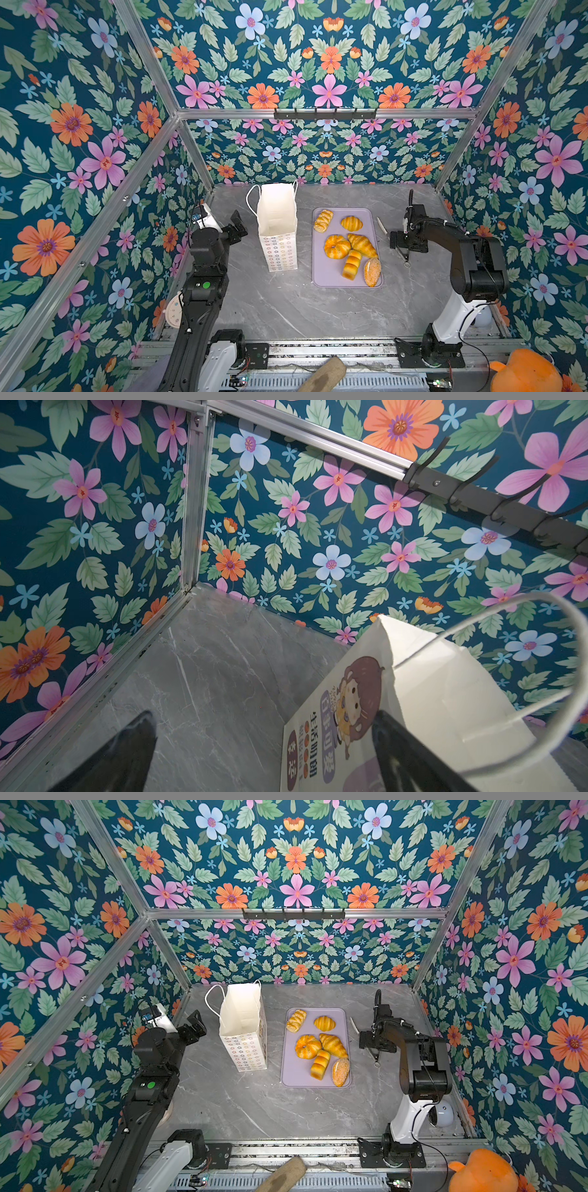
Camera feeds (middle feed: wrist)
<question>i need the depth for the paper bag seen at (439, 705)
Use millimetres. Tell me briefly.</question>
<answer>Maybe 243 millimeters.</answer>
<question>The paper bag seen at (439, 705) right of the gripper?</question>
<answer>yes</answer>
